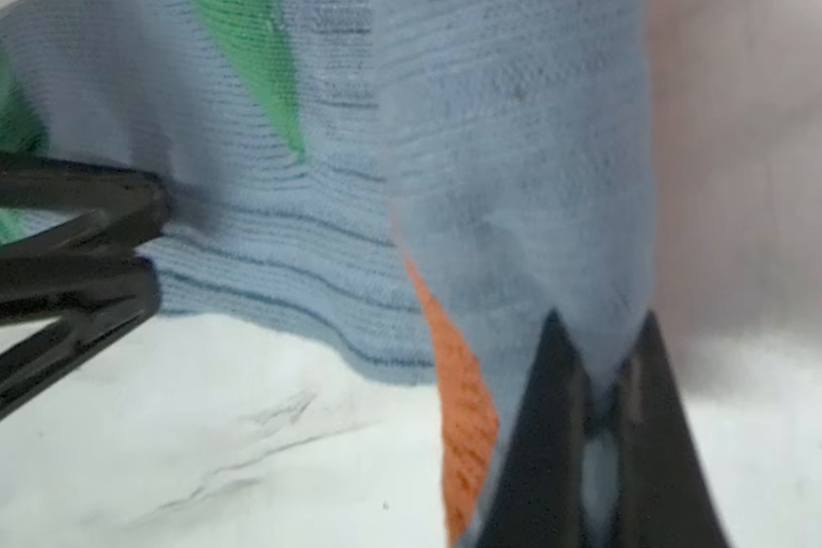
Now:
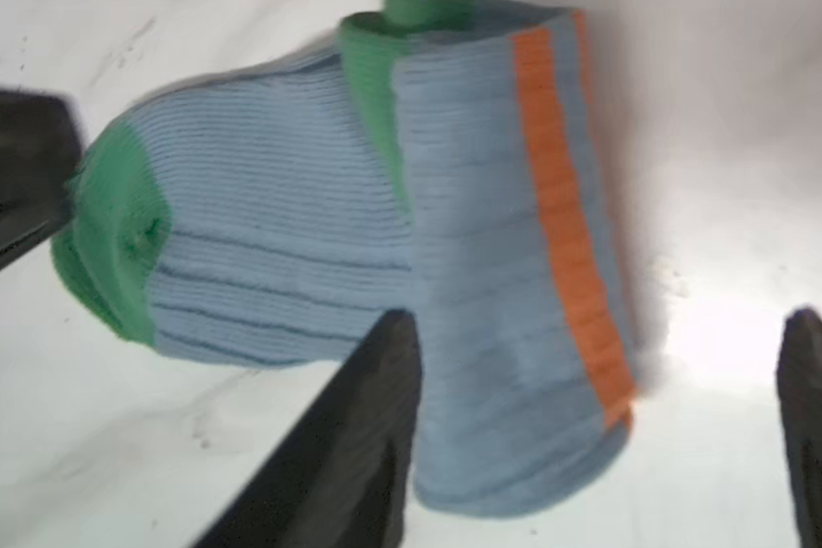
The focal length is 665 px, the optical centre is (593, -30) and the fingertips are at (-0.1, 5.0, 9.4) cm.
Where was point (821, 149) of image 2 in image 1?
[706, 132]
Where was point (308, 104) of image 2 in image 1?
[167, 13]
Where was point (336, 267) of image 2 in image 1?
[222, 210]
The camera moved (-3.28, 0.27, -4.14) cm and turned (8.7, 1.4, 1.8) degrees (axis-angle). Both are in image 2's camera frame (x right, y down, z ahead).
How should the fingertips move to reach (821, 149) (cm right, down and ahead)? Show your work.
In image 1: (706, 132)
Lens distortion: small
Corrected for the turn = (706, 132) rotated by (-8.7, -1.4, -1.8) degrees = (701, 239)
Shift in x = 701 - 821 = -120 px
Pixels from centre = 701 - 593 = 108 px
Depth = (focal length * move right - pixels from centre * move ahead) / shift = (665 * (-3.28) - 108 * (-4.14)) / (-120) = (-2181.2 - (-447.12)) / (-120) = -1734.08 / (-120) = 14.5 cm
Right of the camera: about 5.0 cm
Down from the camera: about 3.7 cm
From the fingertips = (right, down, depth) - fingertips = (5.0, 3.7, 14.5) - (-0.1, 5.0, 9.4) = (5.1, -1.3, 5.1) cm
If I closed now, would that point be between the fingertips? no
